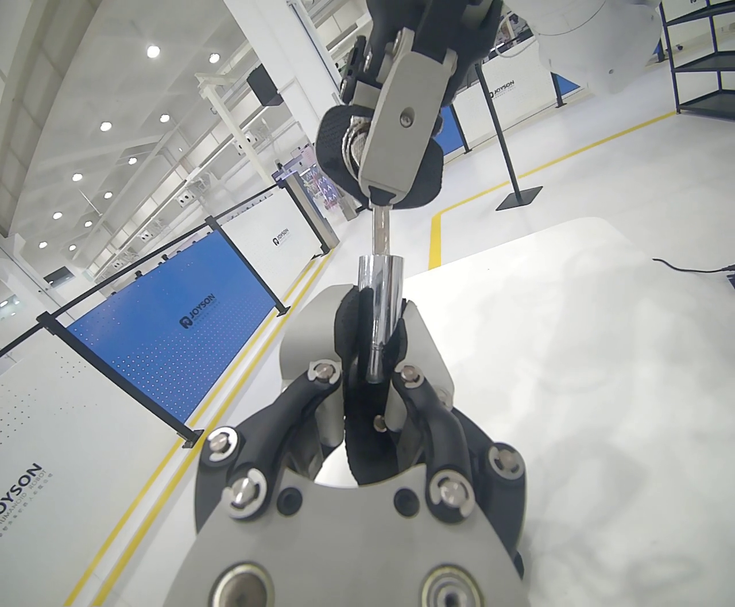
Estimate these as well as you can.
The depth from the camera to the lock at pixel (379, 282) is 4.2in.
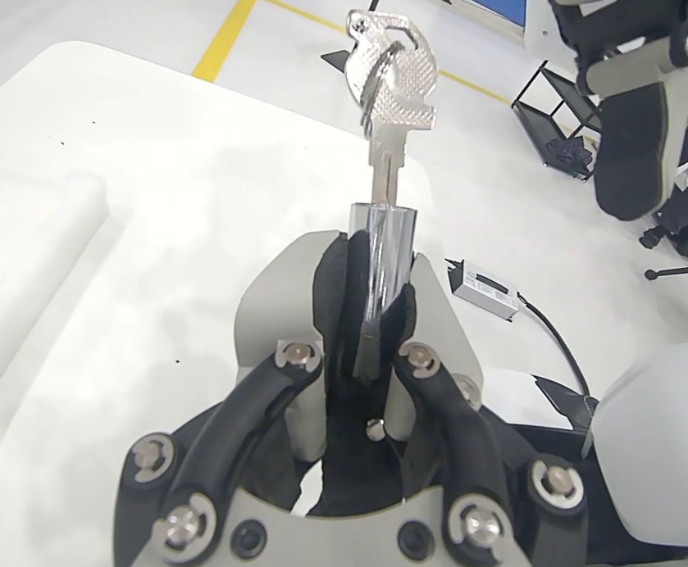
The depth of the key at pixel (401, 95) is 4.4in.
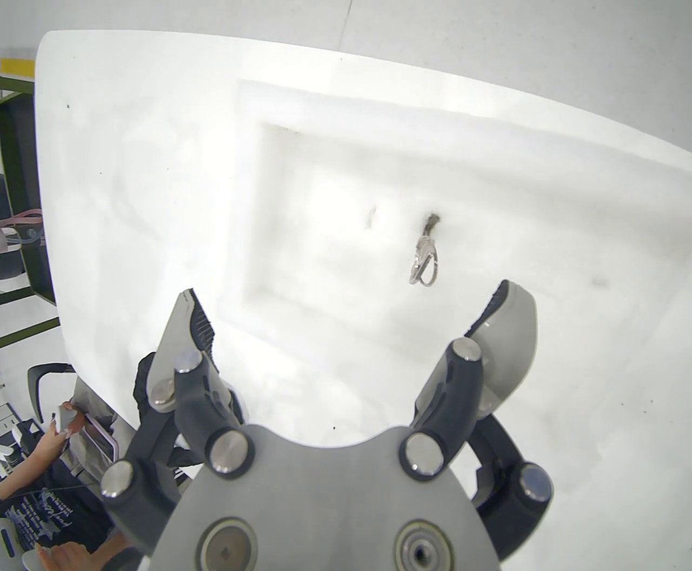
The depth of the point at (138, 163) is 10.1in.
